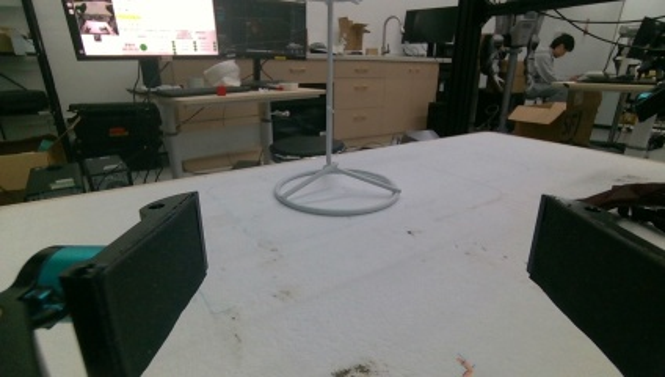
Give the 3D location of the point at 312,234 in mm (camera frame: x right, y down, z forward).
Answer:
(-17, 39, 289)

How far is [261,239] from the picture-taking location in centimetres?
28.1

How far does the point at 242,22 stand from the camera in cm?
177.9

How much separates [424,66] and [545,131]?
1625 mm

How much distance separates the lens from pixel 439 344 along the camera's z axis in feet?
0.580

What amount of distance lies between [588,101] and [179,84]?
8.229ft

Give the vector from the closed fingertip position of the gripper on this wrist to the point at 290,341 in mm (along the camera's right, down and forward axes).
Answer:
(-31, 73, 65)

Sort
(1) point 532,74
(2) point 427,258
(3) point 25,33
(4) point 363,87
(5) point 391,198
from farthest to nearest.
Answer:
(1) point 532,74 → (4) point 363,87 → (3) point 25,33 → (5) point 391,198 → (2) point 427,258

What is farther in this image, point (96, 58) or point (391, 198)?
point (96, 58)

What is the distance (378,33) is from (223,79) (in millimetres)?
2152

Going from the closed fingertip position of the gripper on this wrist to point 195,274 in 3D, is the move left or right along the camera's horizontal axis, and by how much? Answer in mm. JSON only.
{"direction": "left", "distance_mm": 46}

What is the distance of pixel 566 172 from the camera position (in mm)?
467

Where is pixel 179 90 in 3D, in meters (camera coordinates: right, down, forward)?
(-0.667, -0.427, 1.476)

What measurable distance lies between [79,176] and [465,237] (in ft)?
5.052

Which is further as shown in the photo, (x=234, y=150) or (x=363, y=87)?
(x=363, y=87)

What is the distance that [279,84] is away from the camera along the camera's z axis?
1.802 meters

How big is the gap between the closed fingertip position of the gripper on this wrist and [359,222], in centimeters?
20.0

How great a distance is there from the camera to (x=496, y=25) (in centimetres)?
343.0

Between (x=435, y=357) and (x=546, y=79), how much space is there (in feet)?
14.275

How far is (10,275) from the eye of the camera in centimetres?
22.9

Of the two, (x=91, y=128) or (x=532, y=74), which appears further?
(x=532, y=74)

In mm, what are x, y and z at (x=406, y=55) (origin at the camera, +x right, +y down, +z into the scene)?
(781, -1396, 3573)

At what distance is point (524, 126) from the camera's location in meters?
2.220

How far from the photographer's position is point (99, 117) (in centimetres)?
225.1

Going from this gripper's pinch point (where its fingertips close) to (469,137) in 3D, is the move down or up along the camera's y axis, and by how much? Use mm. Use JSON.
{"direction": "up", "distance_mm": 108}

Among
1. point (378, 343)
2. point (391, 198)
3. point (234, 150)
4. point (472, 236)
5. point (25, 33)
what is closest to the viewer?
point (378, 343)

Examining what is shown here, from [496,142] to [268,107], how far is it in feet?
5.319
